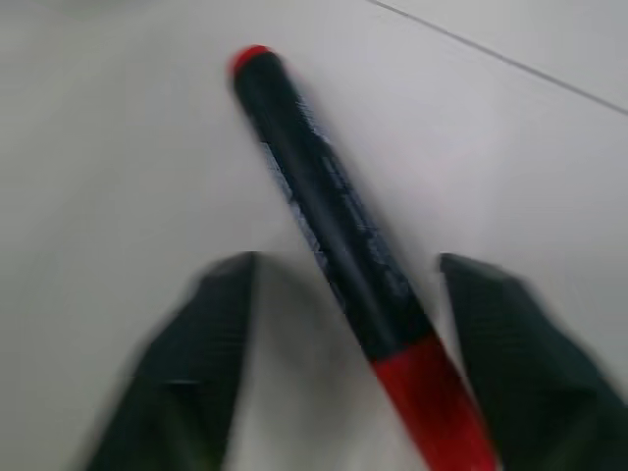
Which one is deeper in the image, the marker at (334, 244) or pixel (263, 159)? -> That's pixel (263, 159).
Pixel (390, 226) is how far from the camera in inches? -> Depth: 4.5in.
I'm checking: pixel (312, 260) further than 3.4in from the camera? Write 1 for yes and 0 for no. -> 1
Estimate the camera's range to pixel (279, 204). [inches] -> About 4.5in from the camera.
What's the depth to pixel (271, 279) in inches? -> Pixel (271, 279) sits about 4.2in away.
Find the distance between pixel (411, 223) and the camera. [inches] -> Approximately 4.5in.
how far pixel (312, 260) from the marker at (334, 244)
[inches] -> The distance is about 0.6in.
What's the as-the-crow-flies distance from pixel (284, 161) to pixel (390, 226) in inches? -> ~1.4in
